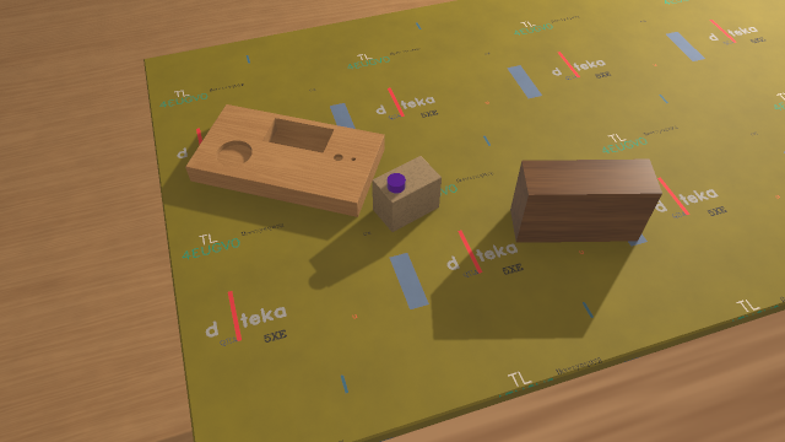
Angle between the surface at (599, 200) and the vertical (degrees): 1 degree
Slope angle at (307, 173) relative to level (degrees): 0 degrees
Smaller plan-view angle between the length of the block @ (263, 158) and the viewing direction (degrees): 75 degrees
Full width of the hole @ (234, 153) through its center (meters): 0.04 metres
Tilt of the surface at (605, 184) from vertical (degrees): 90 degrees
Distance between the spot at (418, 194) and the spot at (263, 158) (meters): 0.19 metres
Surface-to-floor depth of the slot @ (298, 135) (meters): 0.02 metres
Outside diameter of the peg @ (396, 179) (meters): 0.02 metres
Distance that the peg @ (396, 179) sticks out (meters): 0.01 metres
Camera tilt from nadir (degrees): 38 degrees
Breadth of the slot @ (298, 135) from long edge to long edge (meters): 0.04 metres
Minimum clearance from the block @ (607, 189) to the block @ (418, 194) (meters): 0.08 metres
